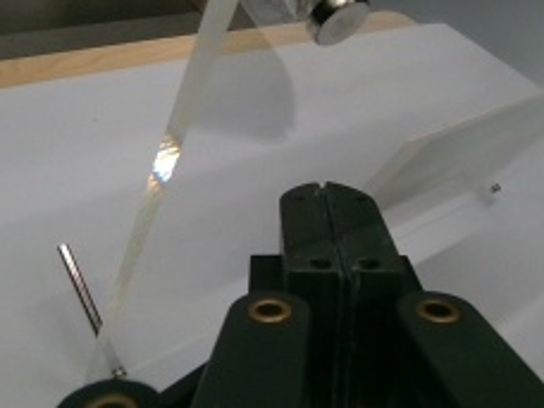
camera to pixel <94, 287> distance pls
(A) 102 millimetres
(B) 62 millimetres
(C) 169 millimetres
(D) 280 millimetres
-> D
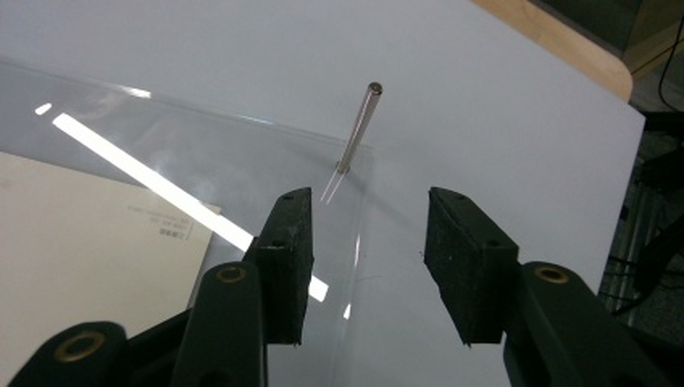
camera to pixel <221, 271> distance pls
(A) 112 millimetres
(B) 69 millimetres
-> B
